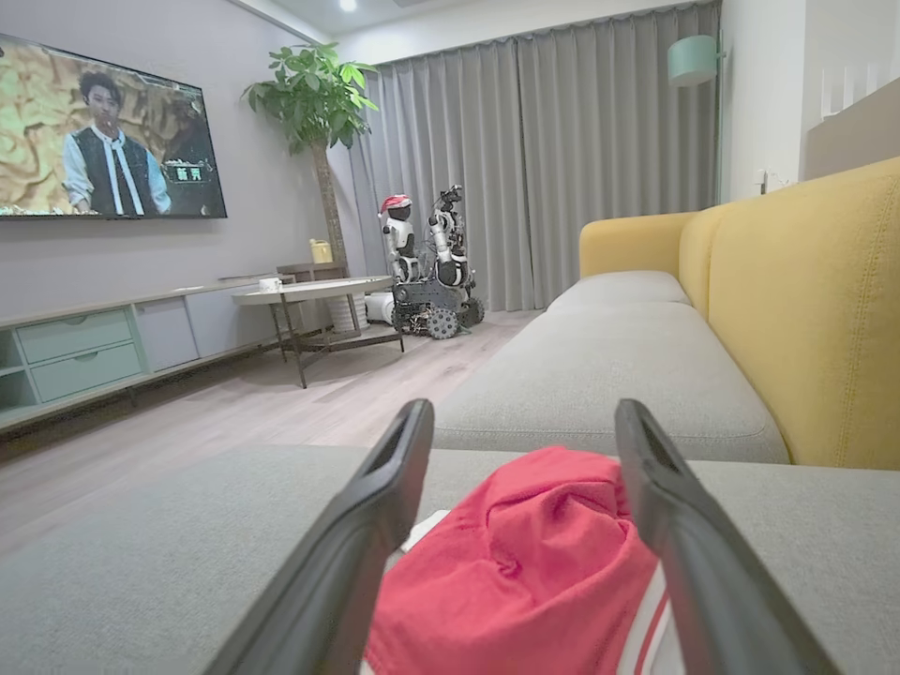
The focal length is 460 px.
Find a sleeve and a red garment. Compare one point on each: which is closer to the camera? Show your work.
Sleeve: at (157, 181), depth ≈ 224.8 cm
Red garment: at (511, 593), depth ≈ 24.6 cm
Comparison: 24.6 < 224.8
Closer: red garment
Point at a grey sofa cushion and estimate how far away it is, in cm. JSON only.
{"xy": [594, 357], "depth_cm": 90.1}
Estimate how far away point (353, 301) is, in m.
3.382
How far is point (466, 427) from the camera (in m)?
0.720
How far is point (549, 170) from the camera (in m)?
3.586
